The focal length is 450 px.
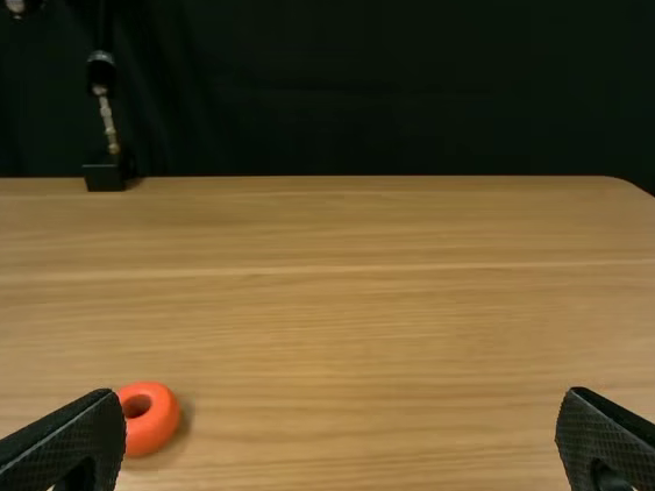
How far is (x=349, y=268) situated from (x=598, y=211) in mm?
335

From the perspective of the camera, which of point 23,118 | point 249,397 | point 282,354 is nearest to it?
point 249,397

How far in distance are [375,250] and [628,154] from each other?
1.843 ft

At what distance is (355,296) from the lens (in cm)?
38.6

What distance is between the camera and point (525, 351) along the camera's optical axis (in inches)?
12.92

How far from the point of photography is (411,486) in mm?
238

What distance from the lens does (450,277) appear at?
0.410m

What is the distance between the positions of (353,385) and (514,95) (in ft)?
1.865

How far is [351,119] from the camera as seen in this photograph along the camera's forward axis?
691 millimetres

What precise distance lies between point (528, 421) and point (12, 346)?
0.359 meters

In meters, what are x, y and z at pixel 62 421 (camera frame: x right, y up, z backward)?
(-0.046, -0.030, -0.078)

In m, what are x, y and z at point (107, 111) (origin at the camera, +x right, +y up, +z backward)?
(-0.275, 0.168, -0.569)

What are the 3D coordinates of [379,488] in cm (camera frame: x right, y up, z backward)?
(2.8, -12.9, -23.7)

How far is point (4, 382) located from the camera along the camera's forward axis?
0.982 ft

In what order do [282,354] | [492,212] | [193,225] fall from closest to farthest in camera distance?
[282,354], [193,225], [492,212]

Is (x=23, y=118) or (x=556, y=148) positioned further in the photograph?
(x=556, y=148)

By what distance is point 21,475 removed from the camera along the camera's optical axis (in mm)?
68

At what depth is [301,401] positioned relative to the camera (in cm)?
28.7

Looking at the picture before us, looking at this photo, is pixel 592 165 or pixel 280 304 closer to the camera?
pixel 280 304

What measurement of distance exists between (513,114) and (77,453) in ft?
2.433

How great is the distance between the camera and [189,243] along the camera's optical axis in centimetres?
45.7

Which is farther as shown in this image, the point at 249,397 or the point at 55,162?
the point at 55,162

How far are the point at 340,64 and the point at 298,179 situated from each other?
187 millimetres
